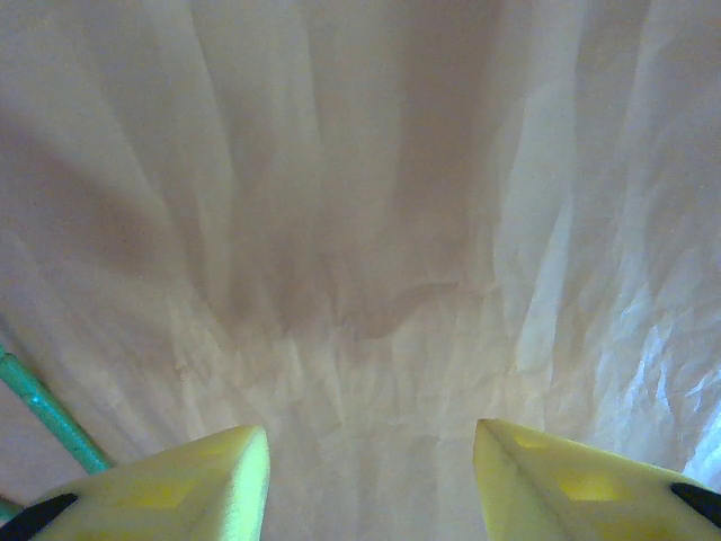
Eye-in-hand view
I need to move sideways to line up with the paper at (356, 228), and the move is 3 mm left.
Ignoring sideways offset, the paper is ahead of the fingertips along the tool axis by 15 mm.
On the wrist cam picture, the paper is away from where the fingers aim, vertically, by 43 mm up.
